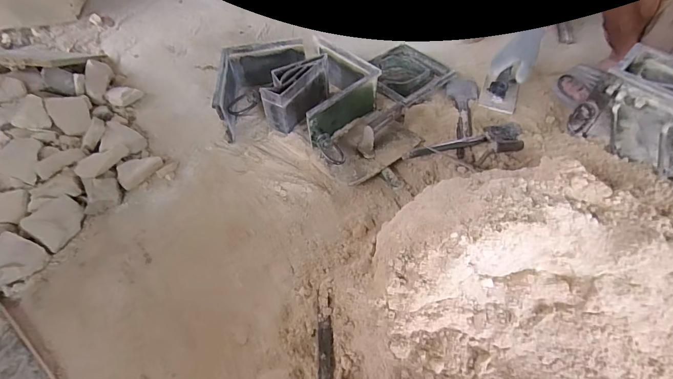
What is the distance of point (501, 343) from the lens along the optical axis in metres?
0.528

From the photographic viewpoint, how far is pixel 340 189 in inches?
30.85

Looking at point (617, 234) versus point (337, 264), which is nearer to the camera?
point (617, 234)

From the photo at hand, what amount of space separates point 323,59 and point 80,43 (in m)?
0.879

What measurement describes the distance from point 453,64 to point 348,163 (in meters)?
0.504

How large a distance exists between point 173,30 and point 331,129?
75.3 centimetres

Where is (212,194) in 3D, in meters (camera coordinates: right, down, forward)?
(-0.265, 0.011, 0.791)

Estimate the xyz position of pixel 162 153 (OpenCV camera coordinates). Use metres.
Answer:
(-0.410, -0.084, 0.875)

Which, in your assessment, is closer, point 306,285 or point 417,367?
point 417,367

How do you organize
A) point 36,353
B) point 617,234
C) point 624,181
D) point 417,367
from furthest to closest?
1. point 624,181
2. point 36,353
3. point 417,367
4. point 617,234

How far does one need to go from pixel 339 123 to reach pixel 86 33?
1.001 metres

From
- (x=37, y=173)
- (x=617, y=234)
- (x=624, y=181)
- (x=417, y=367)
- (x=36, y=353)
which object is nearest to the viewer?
(x=617, y=234)

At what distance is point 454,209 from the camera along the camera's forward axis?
1.754 ft

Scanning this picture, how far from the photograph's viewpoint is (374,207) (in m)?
0.762

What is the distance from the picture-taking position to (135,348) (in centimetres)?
60.8

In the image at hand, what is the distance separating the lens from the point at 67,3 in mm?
1255

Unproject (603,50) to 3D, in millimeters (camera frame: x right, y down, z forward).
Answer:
(709, -368, 983)

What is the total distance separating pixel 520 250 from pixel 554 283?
0.092m

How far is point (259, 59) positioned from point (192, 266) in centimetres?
55.5

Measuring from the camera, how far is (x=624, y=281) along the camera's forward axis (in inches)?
19.34

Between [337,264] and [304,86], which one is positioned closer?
[337,264]

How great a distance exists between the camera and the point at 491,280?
525 mm

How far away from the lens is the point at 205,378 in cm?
58.0
